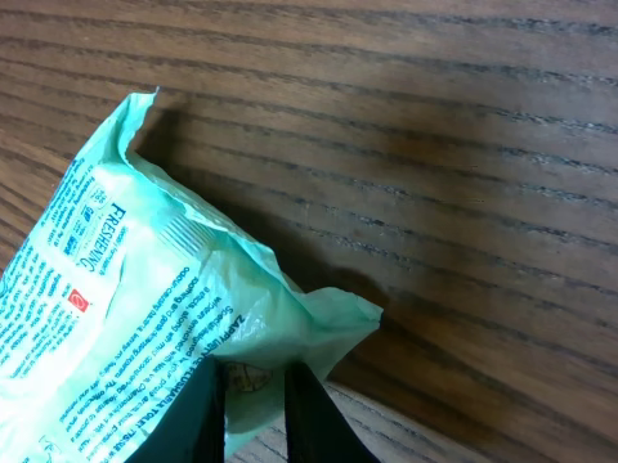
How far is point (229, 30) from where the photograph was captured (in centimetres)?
10.2

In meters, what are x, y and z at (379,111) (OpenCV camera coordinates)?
(0.015, -0.027, 0.095)

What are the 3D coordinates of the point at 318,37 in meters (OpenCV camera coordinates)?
(0.002, -0.045, 0.097)

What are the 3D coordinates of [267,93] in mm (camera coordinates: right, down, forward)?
(-10, -34, 101)

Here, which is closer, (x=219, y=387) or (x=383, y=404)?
(x=219, y=387)

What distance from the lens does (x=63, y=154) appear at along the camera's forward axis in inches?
4.70

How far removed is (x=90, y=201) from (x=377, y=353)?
0.07m

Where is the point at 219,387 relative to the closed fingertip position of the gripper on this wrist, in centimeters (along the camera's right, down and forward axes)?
(-0.7, -0.4, -1.5)

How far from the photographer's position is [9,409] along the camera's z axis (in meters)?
0.10

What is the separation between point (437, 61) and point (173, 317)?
78mm

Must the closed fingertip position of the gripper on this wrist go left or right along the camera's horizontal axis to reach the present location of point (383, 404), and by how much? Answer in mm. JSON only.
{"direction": "right", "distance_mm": 27}

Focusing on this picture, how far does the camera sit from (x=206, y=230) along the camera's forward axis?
0.09m

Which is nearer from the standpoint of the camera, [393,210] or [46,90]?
[393,210]

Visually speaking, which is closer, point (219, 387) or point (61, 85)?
point (219, 387)

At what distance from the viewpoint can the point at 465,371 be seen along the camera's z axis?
0.315ft

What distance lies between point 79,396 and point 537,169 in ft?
0.38

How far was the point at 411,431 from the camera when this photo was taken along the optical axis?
0.10 meters

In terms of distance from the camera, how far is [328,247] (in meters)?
0.10

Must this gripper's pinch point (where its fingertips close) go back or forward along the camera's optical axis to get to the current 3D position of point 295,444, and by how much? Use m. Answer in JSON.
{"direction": "back", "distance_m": 0.022}

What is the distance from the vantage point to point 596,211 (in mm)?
87

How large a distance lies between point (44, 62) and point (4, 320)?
0.08m

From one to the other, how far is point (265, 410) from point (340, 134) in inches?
2.54

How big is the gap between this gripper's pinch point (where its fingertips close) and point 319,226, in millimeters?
38

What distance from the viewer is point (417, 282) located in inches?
3.81

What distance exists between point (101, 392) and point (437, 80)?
104 mm
